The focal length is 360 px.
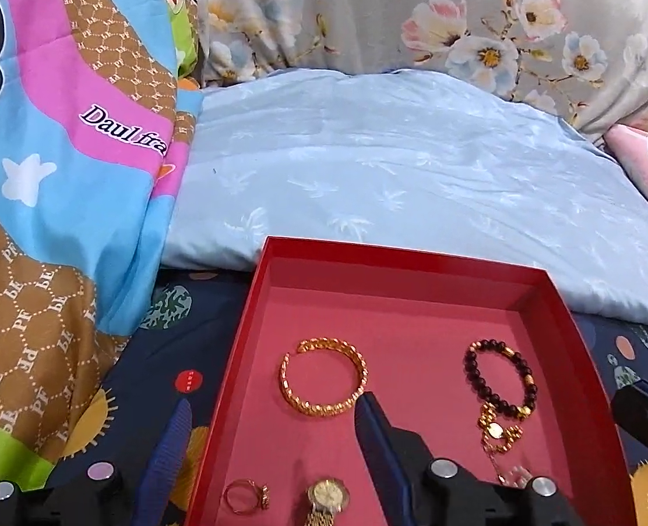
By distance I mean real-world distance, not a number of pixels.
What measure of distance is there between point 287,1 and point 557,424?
3.362ft

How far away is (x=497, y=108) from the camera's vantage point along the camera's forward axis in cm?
84.4

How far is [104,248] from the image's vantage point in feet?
0.733

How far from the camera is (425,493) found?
0.068 meters

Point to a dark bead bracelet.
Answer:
[501,377]

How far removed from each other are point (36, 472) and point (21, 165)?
0.262 m

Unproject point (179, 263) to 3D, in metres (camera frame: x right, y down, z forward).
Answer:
(-0.120, -0.001, 0.284)

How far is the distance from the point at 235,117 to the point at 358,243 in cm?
42.0

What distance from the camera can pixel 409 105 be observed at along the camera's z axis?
0.777 m

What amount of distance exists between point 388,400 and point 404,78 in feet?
3.044

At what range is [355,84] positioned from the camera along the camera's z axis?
843 millimetres

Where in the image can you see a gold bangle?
(324, 378)

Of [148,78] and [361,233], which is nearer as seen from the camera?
[361,233]

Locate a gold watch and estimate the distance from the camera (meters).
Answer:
(323, 514), 0.145 meters

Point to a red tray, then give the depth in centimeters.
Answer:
(562, 330), 23.3 centimeters

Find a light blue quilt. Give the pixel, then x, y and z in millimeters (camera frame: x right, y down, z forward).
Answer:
(387,179), at (75, -97, 402)

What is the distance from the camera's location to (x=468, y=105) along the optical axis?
827mm

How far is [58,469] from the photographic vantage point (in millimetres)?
147

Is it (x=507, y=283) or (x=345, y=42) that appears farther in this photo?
(x=345, y=42)

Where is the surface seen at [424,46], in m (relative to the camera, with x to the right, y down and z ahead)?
(0.299, -0.609, 0.845)

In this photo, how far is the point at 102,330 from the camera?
0.228 metres

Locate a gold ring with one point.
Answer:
(246,496)

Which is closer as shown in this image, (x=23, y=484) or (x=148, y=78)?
(x=23, y=484)
